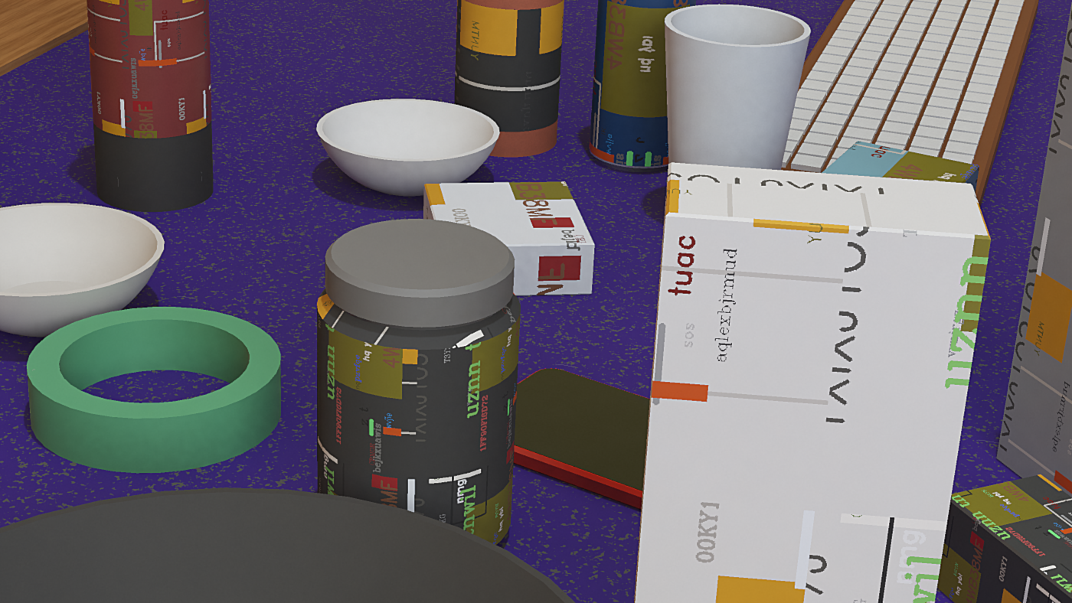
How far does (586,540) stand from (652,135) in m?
0.387

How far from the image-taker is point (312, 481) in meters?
0.753

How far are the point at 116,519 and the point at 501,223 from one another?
0.329 meters

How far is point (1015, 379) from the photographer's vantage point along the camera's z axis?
2.542 feet

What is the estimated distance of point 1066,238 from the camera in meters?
0.735

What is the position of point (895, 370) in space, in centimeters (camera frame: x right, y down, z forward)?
(9.9, 1.9, 53.7)

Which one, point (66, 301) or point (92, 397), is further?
point (66, 301)

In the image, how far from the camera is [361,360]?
661mm

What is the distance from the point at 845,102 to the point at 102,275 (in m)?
0.469

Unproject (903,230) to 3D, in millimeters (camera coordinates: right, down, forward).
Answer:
(98, -19, 520)

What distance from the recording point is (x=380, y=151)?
42.01 inches

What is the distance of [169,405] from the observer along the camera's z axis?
0.753 meters

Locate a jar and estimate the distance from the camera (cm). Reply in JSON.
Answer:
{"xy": [419, 372], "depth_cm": 65.7}

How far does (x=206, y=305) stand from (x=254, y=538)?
25.8 cm

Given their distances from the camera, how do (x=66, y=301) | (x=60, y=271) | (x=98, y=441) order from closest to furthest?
1. (x=98, y=441)
2. (x=66, y=301)
3. (x=60, y=271)

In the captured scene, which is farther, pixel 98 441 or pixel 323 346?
pixel 98 441

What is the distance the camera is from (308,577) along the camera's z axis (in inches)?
25.68

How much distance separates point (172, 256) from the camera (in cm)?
94.2
